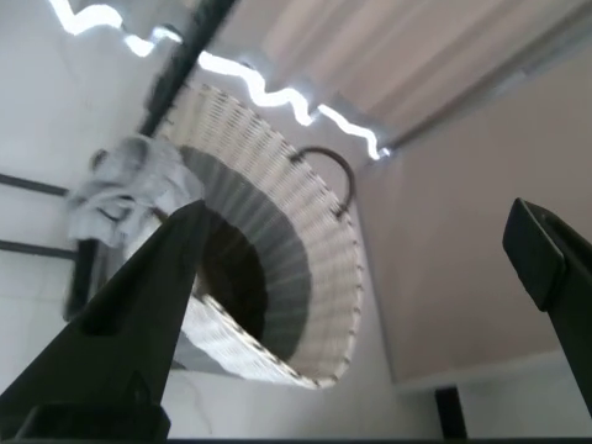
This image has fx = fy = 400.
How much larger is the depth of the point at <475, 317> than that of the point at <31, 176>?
0.21 m
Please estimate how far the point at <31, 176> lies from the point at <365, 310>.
0.99 m
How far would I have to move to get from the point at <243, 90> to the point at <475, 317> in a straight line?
1.06 m
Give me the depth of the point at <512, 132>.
1.14 m
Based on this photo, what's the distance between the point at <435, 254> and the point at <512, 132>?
0.44 m
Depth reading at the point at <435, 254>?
1.24 m
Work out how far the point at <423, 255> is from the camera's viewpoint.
1.27 m
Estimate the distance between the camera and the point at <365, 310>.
1.32 m
